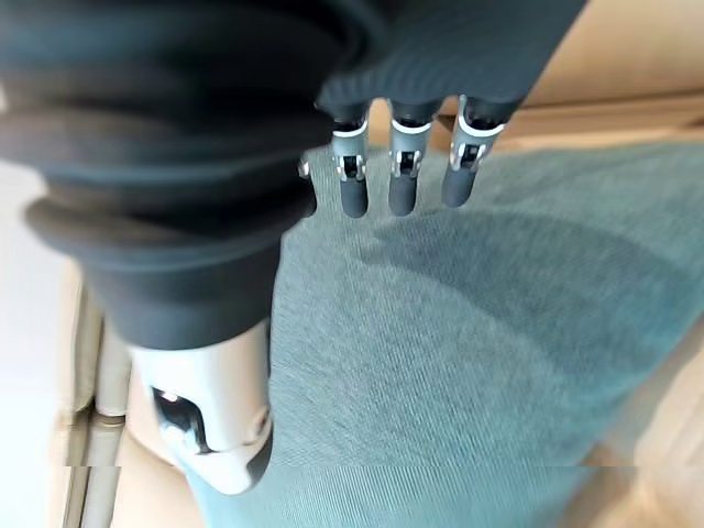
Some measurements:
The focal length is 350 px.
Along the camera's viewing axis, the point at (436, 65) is 7.6 centimetres out.
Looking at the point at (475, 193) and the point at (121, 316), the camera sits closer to the point at (121, 316).
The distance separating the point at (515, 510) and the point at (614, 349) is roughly 9.5 centimetres.
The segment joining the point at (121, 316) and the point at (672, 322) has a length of 19.9 centimetres.
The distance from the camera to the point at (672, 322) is 14.6 centimetres.
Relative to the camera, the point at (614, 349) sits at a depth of 15.4 centimetres.
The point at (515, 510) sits 17.7 centimetres from the camera.
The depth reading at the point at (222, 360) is 6.8 centimetres.
